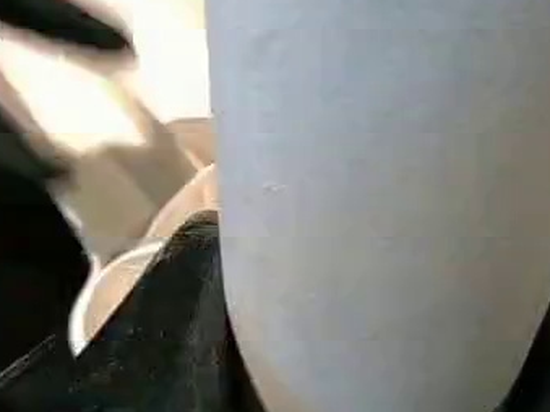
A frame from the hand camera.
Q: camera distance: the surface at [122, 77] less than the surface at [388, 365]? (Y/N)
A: N.
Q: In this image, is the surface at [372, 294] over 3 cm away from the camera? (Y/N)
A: Y.
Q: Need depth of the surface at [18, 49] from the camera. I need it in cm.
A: About 32.4 cm.
